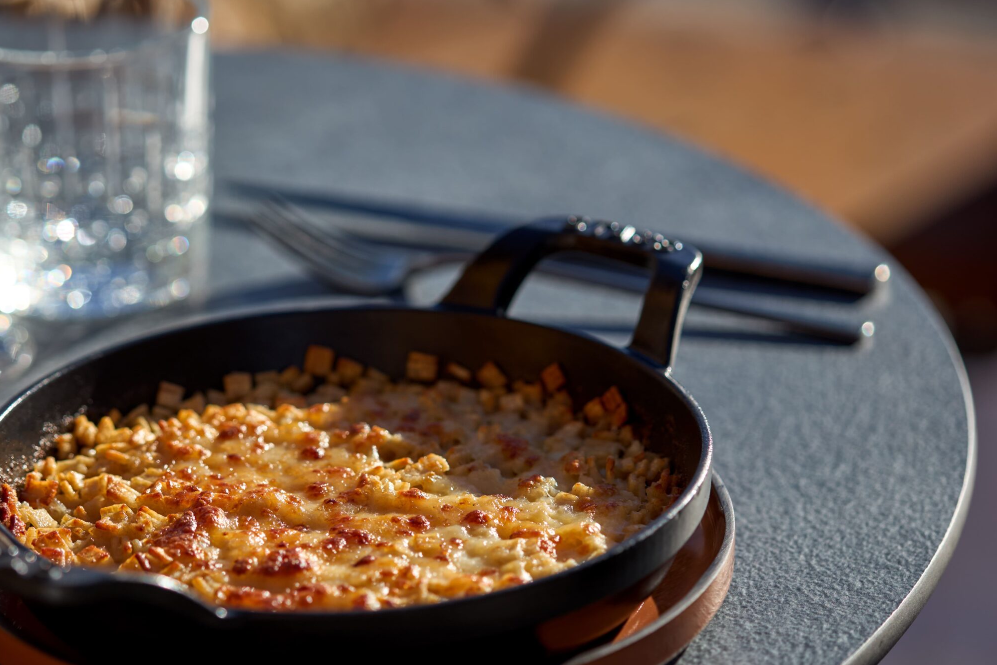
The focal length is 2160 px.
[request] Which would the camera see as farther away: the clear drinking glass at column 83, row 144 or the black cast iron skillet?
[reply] The clear drinking glass
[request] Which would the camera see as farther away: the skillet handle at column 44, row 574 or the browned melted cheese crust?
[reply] The browned melted cheese crust
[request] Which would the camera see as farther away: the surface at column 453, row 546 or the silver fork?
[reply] The silver fork
